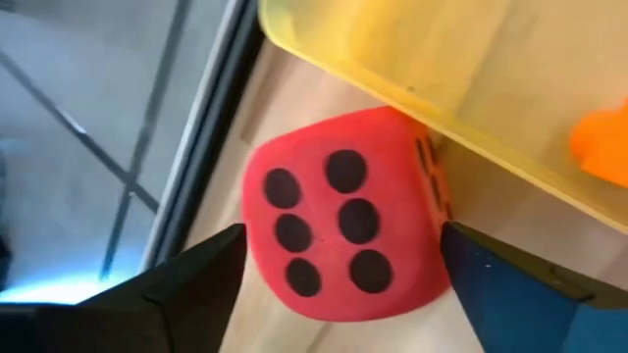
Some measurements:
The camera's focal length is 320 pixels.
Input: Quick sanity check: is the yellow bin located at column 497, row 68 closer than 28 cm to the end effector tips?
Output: Yes
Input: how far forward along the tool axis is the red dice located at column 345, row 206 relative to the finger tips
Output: About 1.1 cm
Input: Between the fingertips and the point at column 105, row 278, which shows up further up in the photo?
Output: The fingertips
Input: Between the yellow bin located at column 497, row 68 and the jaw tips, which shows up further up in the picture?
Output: The yellow bin located at column 497, row 68
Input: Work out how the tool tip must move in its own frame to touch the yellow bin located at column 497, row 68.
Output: 8.1 cm right, 5.4 cm up and 7.2 cm forward
